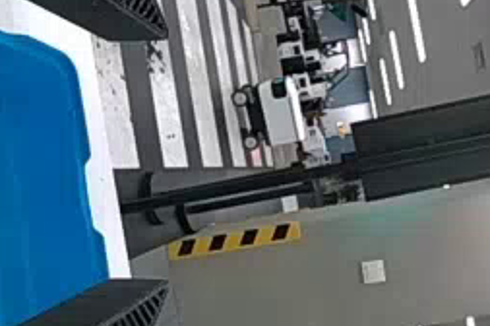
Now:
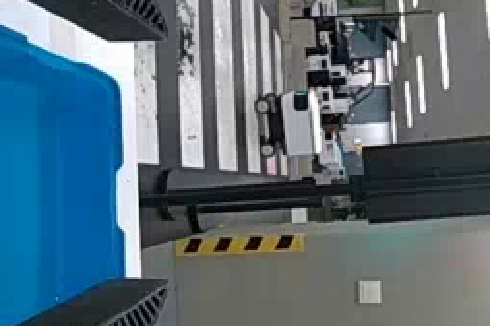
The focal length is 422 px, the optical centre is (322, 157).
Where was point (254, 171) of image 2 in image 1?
[239, 165]
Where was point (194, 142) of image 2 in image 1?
[174, 141]
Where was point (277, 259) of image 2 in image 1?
[276, 250]
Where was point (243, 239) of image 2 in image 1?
[237, 234]
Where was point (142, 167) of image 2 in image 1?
[121, 172]
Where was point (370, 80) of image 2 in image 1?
[345, 62]
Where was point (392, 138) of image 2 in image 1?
[373, 117]
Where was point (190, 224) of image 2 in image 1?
[181, 225]
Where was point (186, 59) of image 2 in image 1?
[155, 56]
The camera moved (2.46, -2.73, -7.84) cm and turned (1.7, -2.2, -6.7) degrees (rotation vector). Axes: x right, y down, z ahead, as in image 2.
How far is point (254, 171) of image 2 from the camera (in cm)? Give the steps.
Match in image 1: (239, 165)
Lens distortion: small
With the camera's turn undone = (239, 165) rotated by (-1.7, 2.2, 6.7) degrees = (255, 169)
Disparity in y = 169 - 171 = -2 px, too small to triangulate
Depth by eye ~ 468.8 cm
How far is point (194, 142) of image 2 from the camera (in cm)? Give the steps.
Match in image 1: (174, 141)
Lens distortion: small
With the camera's turn undone = (174, 141) rotated by (-1.7, 2.2, 6.7) degrees = (194, 138)
Disparity in y = 138 - 142 = -4 px, too small to triangulate
Depth by eye ~ 300.7 cm
